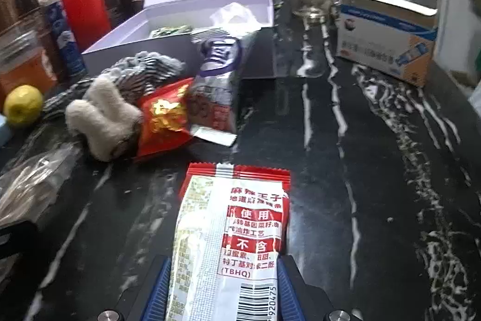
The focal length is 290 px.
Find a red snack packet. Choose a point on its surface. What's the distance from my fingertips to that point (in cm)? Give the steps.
Where the fingertips would meet: pixel (226, 265), depth ~ 12.9 cm
Red snack packet: pixel (164, 130), depth ~ 19.8 cm
Forward = object depth - fingertip depth = 19.8 - 12.9 = 6.9 cm
Right of the fingertips ~ -4.4 cm
Down from the fingertips ~ -7.6 cm
Straight-line distance = sqrt(forward**2 + right**2 + down**2) = sqrt(6.9**2 + (-4.4)**2 + (-7.6)**2) = 11.2 cm
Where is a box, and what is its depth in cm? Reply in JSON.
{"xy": [390, 34], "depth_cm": 24.1}
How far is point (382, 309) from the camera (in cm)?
11.8
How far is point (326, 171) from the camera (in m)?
0.18
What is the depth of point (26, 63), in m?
0.29
